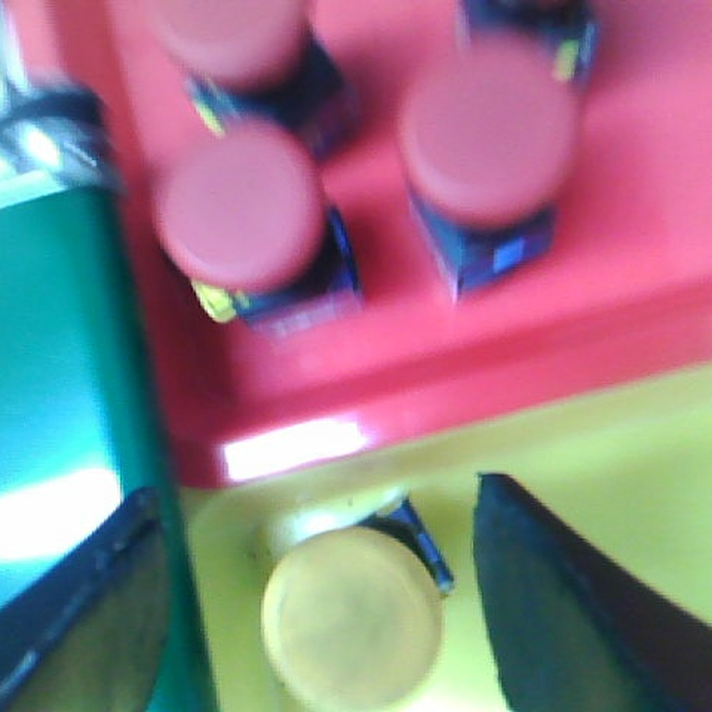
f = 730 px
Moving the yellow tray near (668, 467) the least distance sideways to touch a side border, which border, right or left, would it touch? right
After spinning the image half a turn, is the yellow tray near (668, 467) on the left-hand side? yes
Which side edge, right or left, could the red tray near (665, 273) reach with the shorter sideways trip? right
